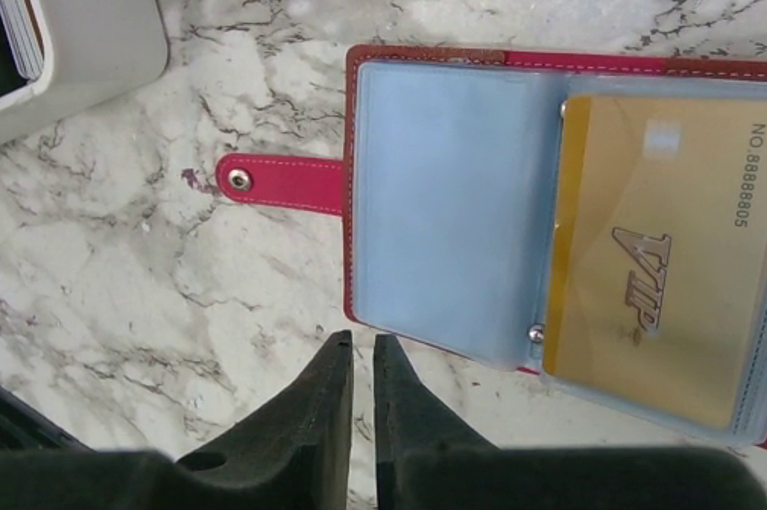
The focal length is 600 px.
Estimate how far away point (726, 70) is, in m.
0.152
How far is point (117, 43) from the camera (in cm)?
23.6
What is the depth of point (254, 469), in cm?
6.9
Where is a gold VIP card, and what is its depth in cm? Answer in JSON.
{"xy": [675, 187], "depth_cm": 15.1}
